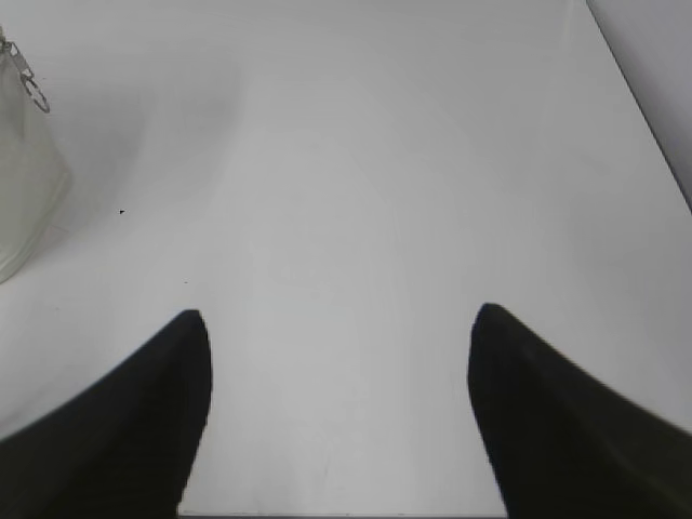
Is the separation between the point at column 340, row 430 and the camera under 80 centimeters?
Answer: Yes
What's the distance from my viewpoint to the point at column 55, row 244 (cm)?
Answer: It's roughly 37.9 centimeters from the lens.
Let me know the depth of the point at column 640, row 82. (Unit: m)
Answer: 0.542 meters or so.
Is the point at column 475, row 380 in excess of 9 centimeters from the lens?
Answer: Yes
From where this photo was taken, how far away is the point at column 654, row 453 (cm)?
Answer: Looks like 6.7 centimeters.
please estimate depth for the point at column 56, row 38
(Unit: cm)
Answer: About 51.1 centimeters from the camera.
